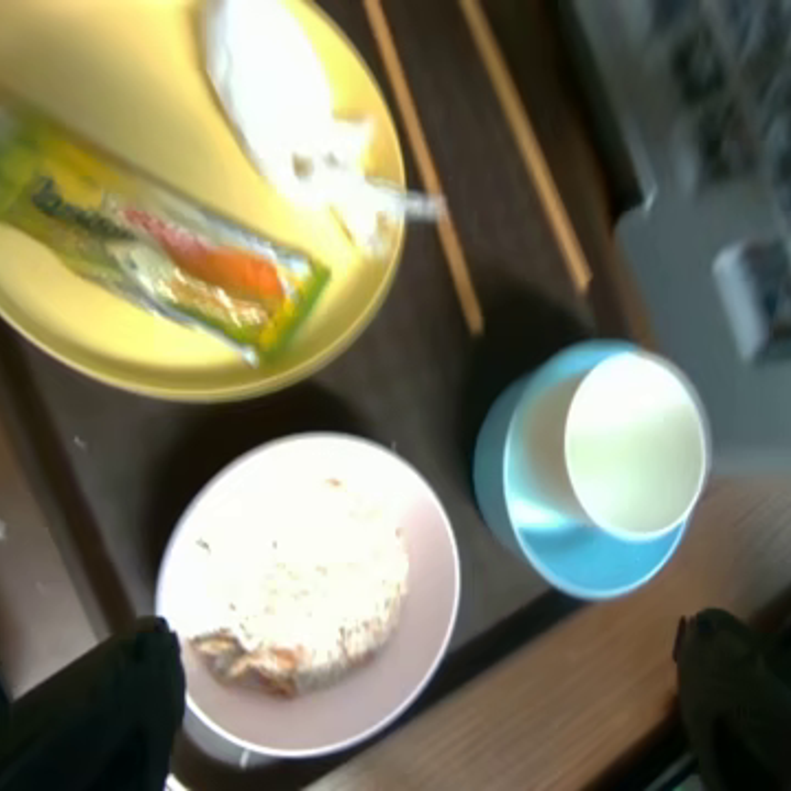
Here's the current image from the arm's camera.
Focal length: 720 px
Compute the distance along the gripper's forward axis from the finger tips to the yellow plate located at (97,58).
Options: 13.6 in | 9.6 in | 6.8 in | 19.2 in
9.6 in
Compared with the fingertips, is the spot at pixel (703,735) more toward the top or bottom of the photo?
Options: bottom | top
bottom
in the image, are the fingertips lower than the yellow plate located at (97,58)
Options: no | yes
yes
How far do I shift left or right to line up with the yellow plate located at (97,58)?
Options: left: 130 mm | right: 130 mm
left: 130 mm
